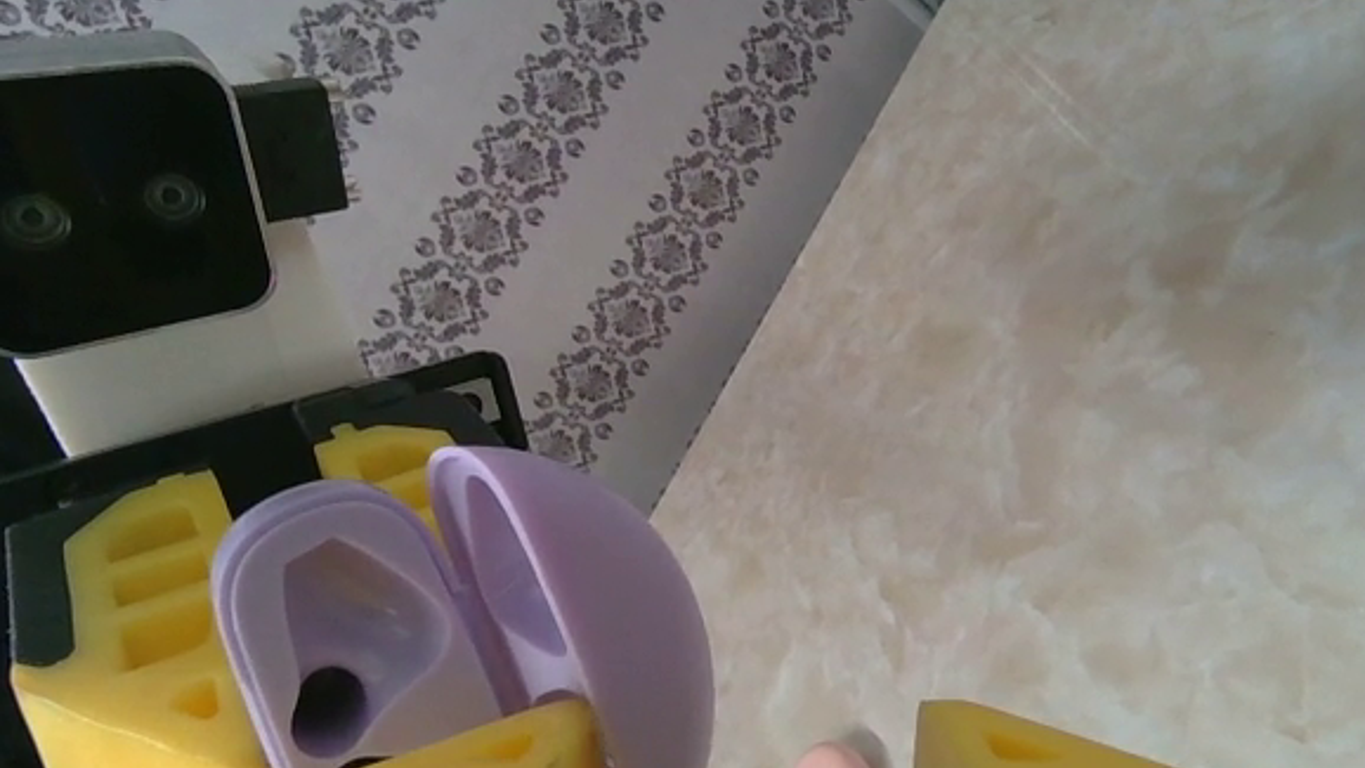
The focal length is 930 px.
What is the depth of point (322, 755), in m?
0.092
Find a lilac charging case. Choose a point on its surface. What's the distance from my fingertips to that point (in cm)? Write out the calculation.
Where the fingertips would meet: pixel (762, 746), depth ≈ 9.3 cm
Lilac charging case: pixel (381, 643), depth ≈ 9.9 cm
Forward = object depth − fingertip depth = 9.9 − 9.3 = 0.6 cm
Right of the fingertips ≈ -4.1 cm
Down from the fingertips ≈ -0.9 cm
Distance = √(forward² + right² + down²) = √(0.6² + (-4.1)² + (-0.9)²) = 4.2 cm
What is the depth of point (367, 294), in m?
0.663
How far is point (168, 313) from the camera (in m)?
0.151
